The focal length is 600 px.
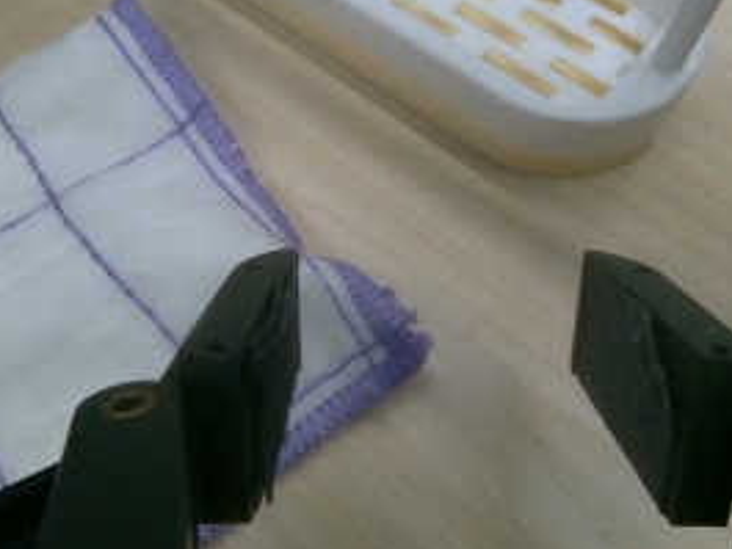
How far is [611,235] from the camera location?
15.2cm

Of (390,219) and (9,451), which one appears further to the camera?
(390,219)

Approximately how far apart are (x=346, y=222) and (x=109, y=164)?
64 mm

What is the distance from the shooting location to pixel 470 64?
0.470ft

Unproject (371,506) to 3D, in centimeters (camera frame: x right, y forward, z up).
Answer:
(0.1, 13.4, -5.1)

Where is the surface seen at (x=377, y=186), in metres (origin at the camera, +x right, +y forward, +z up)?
(0.003, 0.161, 0.024)

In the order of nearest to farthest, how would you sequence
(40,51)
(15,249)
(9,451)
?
(9,451) < (15,249) < (40,51)

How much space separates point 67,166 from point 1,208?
0.019m

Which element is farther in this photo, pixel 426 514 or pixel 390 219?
pixel 390 219

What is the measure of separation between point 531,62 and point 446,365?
0.083 meters

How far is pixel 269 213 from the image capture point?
15.5 centimetres

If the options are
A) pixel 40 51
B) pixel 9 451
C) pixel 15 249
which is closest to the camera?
pixel 9 451

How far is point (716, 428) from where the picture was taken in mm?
70

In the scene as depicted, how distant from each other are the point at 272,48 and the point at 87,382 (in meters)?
0.108

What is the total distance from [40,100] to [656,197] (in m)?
0.168

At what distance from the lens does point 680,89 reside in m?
0.136

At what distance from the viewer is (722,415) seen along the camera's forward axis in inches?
2.74

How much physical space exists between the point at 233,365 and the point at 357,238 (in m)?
0.091

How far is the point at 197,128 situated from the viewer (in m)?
0.160

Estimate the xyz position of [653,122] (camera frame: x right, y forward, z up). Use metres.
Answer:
(0.070, 0.143, 0.037)

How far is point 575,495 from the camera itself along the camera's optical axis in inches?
5.19

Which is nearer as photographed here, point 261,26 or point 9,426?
point 9,426

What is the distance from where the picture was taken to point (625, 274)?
3.50 inches
